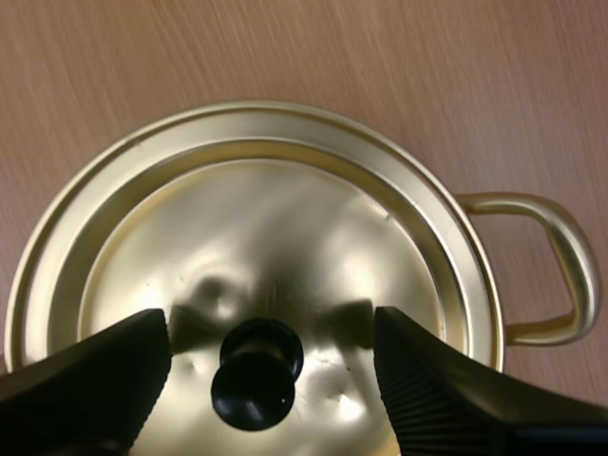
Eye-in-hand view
depth at the spot at column 293, row 181 (cm):
14
the spot at column 171, row 66 to the spot at column 293, row 181 straight line (cm):
11
the spot at column 295, row 180 distance from viewpoint (cm):
14
depth to the spot at column 349, row 197 (cm):
14
spatial distance the spot at column 444, row 59 to the spot at column 221, row 372 (cm):
19
lens-to-spot at column 221, row 372 distance (cm):
10
sensor-to-spot at column 444, row 59 distance (cm):
19
